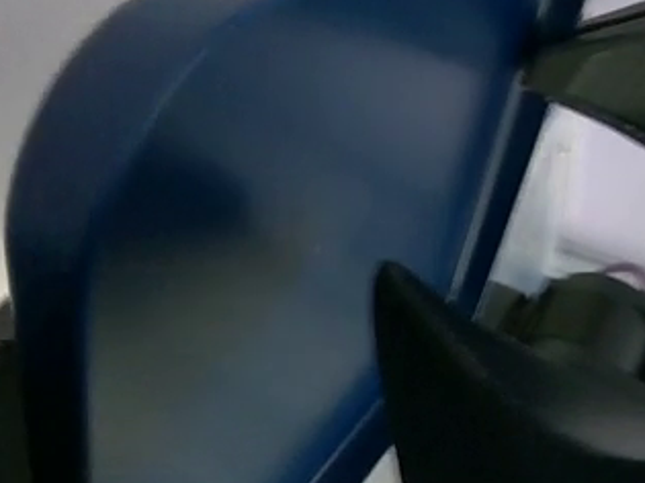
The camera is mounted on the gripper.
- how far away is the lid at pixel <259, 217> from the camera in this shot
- 140 mm.
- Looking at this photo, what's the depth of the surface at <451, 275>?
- 283 mm.
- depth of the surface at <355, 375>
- 246 mm.
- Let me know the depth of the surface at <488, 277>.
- 296 mm.
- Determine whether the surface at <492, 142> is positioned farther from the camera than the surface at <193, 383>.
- Yes.
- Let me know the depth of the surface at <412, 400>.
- 114 mm.
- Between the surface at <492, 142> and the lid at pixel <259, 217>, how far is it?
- 128 mm.
